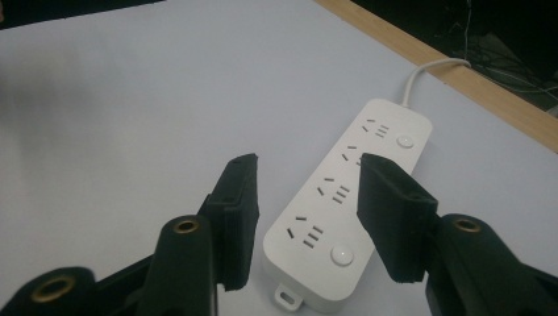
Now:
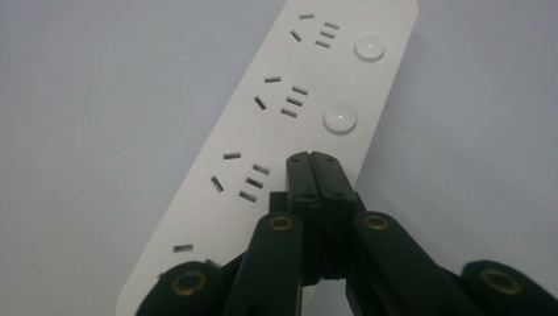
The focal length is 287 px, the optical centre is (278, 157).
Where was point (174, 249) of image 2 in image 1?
[296, 218]
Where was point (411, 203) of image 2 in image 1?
hidden
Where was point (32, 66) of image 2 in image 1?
[202, 119]
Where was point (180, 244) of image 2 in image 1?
[300, 216]
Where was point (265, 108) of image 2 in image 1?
[347, 160]
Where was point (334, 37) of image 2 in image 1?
[386, 133]
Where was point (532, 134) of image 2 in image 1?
[503, 210]
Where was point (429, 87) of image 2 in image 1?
[439, 172]
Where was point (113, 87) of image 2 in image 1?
[248, 138]
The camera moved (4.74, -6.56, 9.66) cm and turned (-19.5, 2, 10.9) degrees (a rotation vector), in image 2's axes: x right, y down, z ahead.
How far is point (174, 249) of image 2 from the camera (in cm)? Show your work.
In image 1: (296, 218)
Lens distortion: small
With the camera's turn undone = (296, 218) rotated by (19.5, -2, -10.9) degrees = (288, 116)
Shift in y = 116 − 249 = -133 px
Pixels from centre = 116 − 157 = -41 px
Depth = (focal length × move down − pixels from centre × move ahead) / shift = (287 × (-6.56) − (-41) × 9.66) / (-133) = (-1882.72 − (-396.06)) / (-133) = -1486.66 / (-133) = 11.2 cm
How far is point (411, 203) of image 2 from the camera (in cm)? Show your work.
In image 1: hidden, so can't triangulate
Depth by eye ≈ 14.7 cm
